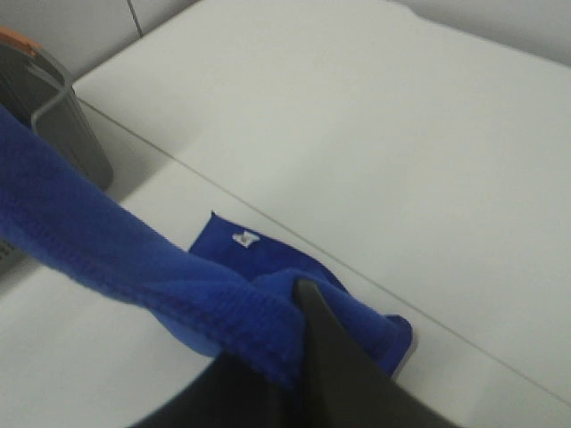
distance from pixel (402, 259) to the small white tag at (241, 237) in cm? Leave out the unit.

21.5

Which is nearer to the camera, would you say: the small white tag at (241, 237) or pixel (218, 386)?

pixel (218, 386)

Distance of pixel (384, 271) from the lens in cm? Leave out the unit.

57.1

Pixel (139, 317) is how far from the camera in cm? Leave out the unit.

55.9

How much is the distance from pixel (448, 312) to pixel (384, 271) in cm? Leave out the unit.

8.7

